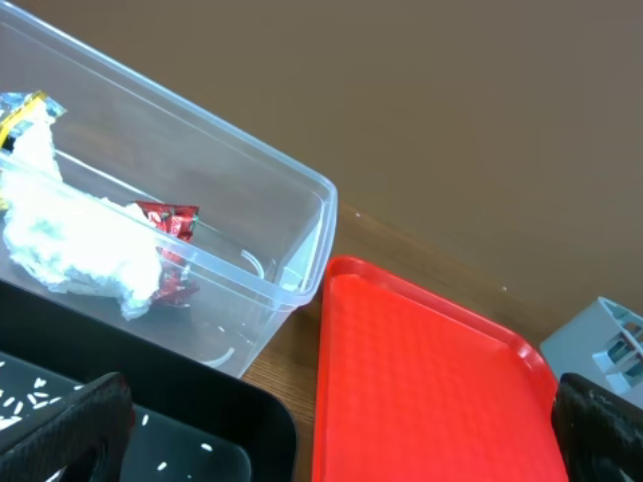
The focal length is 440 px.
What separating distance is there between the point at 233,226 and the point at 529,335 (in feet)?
1.383

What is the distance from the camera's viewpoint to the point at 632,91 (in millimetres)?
515

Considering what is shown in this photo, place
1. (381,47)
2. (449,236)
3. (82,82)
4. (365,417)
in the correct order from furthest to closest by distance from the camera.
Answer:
1. (449,236)
2. (381,47)
3. (82,82)
4. (365,417)

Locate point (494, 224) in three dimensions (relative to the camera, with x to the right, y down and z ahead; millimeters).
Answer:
(255, -25, 623)

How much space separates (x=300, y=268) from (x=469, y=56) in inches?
14.60

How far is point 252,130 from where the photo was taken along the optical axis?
58.9 centimetres

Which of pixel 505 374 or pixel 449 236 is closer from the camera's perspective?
pixel 505 374

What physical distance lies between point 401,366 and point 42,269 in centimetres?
28.4

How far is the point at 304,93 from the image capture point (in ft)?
1.836

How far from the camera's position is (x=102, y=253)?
263 millimetres

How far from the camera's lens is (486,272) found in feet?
2.175

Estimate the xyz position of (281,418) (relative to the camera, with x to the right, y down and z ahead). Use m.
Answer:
(-0.021, 0.098, 0.239)

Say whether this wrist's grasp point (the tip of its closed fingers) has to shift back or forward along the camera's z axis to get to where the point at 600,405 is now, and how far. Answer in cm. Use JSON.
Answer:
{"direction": "back", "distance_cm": 1.9}

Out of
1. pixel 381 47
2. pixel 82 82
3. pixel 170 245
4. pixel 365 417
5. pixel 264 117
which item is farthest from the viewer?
pixel 264 117

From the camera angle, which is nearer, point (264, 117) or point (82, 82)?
point (82, 82)

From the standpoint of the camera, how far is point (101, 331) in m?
0.233

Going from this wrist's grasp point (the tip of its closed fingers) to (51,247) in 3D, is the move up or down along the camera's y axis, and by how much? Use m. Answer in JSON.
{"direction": "up", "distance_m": 0.030}

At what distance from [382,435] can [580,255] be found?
19.29 inches

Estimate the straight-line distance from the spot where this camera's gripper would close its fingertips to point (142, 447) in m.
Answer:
0.184

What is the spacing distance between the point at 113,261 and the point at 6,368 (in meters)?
0.075

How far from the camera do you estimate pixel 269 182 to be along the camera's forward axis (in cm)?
39.0

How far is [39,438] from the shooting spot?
0.230ft

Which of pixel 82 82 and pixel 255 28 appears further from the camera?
pixel 255 28

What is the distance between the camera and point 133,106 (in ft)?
1.205

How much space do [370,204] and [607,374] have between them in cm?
36.0

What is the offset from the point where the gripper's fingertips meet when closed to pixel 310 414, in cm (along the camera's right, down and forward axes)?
(-1.2, 8.7, 20.7)

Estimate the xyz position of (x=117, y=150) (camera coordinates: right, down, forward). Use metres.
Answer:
(-0.175, -0.078, 0.383)
